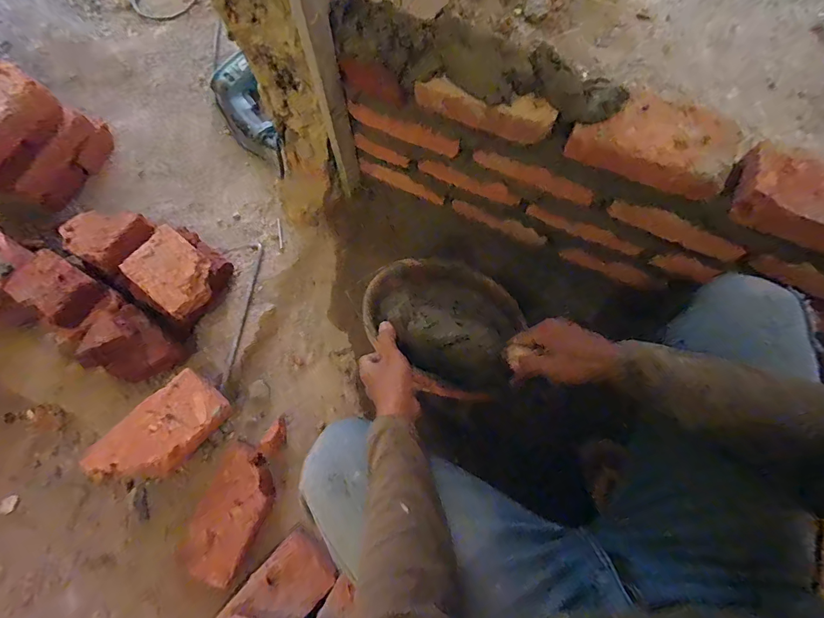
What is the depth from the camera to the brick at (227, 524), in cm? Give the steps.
Opposite edges: (261, 454), (196, 580)
True size across the line of sight ≈ 23.6 cm
Size in the image = √((261 − 196)² + (580 − 454)²) = 142 px
Focal length ≈ 400 px
Distance from the camera = focal length × true size / size in the image = 400 × 23.6 / 142 = 66.5 cm
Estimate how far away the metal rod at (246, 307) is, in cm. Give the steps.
Opposite edges: (258, 242), (226, 389)
True size across the line of sight ≈ 28.2 cm
Size in the image = √((258 − 226)² + (389 − 242)²) = 150 px
Distance from the camera = focal length × true size / size in the image = 400 × 28.2 / 150 = 75.2 cm
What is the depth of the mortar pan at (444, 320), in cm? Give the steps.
Opposite edges: (364, 326), (527, 326)
True size across the line of sight ≈ 24.0 cm
Size in the image = 527 − 364 = 163 px
Distance from the camera = focal length × true size / size in the image = 400 × 24.0 / 163 = 58.9 cm
